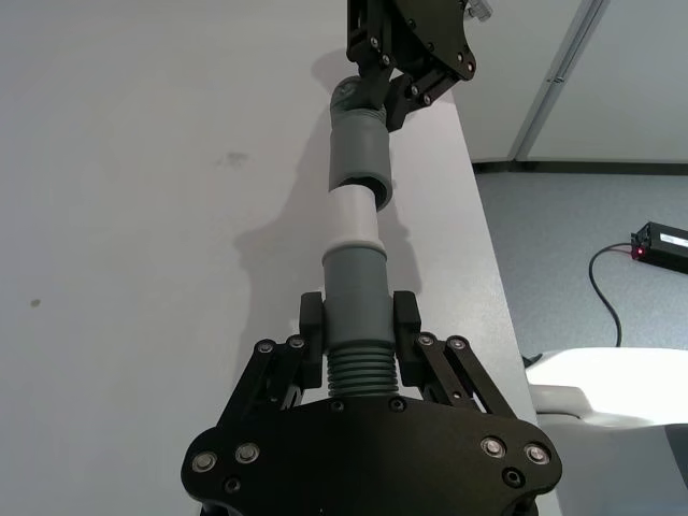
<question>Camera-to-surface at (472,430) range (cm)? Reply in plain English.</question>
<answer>From the lens, the surface at (472,430) is about 12 centimetres away.</answer>
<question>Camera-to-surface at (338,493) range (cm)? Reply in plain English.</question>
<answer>From the lens, the surface at (338,493) is about 10 centimetres away.</answer>
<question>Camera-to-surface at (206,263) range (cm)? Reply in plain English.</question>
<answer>From the lens, the surface at (206,263) is about 29 centimetres away.</answer>
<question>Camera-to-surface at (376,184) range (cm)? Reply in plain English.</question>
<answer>From the lens, the surface at (376,184) is about 22 centimetres away.</answer>
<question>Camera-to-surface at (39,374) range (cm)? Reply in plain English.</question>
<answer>From the lens, the surface at (39,374) is about 23 centimetres away.</answer>
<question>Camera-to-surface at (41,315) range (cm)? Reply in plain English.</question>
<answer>From the lens, the surface at (41,315) is about 25 centimetres away.</answer>
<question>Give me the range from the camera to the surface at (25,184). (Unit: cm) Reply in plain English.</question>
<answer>The surface at (25,184) has a depth from the camera of 31 centimetres.</answer>
